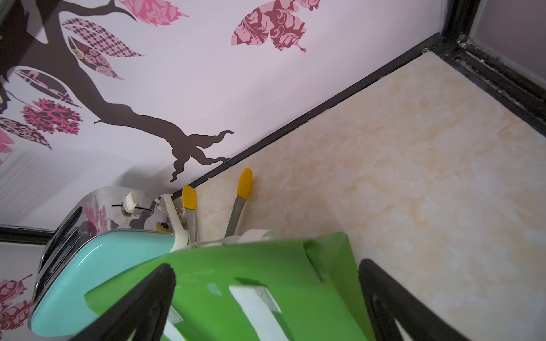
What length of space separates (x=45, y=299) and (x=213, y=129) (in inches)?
16.54

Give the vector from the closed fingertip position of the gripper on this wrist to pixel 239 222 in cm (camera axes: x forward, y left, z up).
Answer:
(33.5, 6.3, -7.0)

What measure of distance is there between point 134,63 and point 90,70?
7.1 centimetres

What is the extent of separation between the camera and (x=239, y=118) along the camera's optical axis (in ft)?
1.508

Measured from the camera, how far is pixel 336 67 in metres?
0.410

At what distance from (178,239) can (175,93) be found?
302mm

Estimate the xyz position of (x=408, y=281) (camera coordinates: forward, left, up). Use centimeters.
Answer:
(25.4, -18.9, -14.4)

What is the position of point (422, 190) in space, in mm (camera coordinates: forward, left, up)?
(285, -233, -36)

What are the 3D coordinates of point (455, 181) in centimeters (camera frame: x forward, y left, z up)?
(27.1, -26.8, -2.2)

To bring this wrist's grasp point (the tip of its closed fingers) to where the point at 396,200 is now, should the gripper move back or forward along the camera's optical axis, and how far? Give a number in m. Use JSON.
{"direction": "forward", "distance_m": 0.201}

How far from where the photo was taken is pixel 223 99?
41.4 cm

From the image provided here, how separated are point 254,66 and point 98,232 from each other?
406 millimetres

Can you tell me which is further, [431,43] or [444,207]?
[431,43]

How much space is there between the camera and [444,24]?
38.2cm

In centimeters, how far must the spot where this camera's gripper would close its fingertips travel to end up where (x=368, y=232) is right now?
26.3

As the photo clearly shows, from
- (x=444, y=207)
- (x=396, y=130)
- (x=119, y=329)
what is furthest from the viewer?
(x=396, y=130)

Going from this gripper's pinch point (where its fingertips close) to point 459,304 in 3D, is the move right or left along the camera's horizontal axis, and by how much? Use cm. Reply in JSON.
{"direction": "right", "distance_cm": 22.6}

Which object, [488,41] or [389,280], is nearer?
[389,280]

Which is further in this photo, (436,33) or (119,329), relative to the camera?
(436,33)

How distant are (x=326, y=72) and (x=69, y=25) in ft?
1.430

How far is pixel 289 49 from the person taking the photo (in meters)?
0.366

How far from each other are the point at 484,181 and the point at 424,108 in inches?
5.25

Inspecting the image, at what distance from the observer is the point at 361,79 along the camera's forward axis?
1.409 feet

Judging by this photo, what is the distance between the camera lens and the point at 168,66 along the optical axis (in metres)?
0.340

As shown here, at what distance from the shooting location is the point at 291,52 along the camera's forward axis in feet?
1.214

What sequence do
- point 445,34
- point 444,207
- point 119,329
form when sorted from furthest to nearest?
point 445,34, point 444,207, point 119,329

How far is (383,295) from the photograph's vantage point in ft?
0.251
